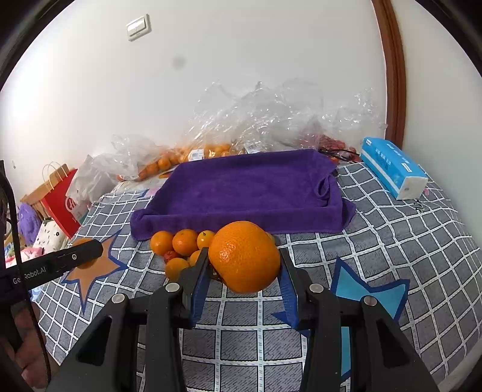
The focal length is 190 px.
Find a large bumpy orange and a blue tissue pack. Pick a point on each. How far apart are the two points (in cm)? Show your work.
Large bumpy orange: pixel (243, 255), depth ~ 9.2 cm
Blue tissue pack: pixel (397, 172), depth ~ 24.5 cm
Gap in the image plane ~ 28.7 cm
Depth gap = 24.5 - 9.2 = 15.3 cm
Total distance = sqrt(gap in the image plane**2 + depth gap**2) = sqrt(28.7**2 + 15.3**2) = 32.5 cm
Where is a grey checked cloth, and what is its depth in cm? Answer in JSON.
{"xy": [238, 349], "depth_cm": 14.3}
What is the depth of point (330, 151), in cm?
40.3
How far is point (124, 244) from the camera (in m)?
0.29
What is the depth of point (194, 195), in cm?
37.5
